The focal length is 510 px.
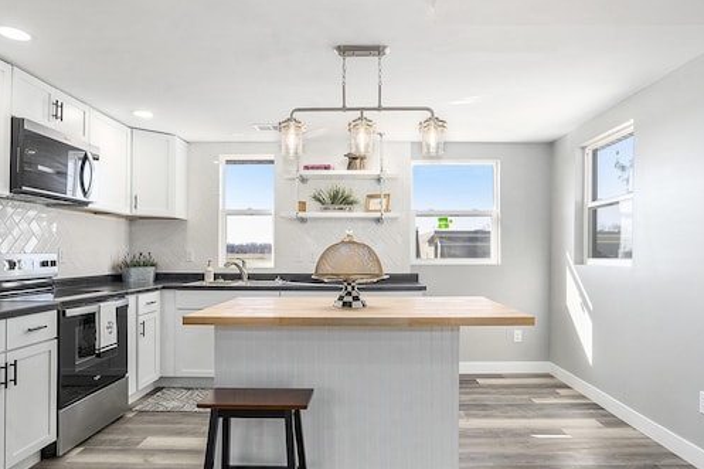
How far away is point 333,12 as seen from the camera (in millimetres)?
2490

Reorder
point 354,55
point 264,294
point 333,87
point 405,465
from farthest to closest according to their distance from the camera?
point 264,294 → point 333,87 → point 354,55 → point 405,465

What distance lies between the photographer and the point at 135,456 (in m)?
3.03

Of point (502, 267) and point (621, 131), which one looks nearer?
point (621, 131)

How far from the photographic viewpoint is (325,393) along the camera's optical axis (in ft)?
8.15

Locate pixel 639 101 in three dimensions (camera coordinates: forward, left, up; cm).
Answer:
(360, -202, 93)

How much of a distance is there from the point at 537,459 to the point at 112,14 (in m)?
3.33

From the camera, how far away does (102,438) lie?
10.9ft

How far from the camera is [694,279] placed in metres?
2.94

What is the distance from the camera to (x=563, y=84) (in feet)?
11.4

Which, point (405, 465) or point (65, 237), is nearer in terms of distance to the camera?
point (405, 465)

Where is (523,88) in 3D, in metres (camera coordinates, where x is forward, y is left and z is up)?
(3.57, -1.19, 1.01)

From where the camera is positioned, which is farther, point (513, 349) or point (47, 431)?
point (513, 349)

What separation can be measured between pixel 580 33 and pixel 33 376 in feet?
11.3

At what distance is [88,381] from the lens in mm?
3302

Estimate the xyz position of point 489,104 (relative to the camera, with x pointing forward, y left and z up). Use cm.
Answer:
(393, -105, 99)

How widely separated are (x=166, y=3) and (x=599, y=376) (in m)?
3.97

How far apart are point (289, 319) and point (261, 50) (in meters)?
1.62

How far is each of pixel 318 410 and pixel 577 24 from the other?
7.27 feet

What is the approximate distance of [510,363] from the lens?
5147 millimetres

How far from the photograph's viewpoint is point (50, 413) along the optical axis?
2.92 metres

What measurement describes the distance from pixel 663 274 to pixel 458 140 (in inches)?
97.6

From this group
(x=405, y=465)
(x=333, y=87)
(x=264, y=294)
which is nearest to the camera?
(x=405, y=465)
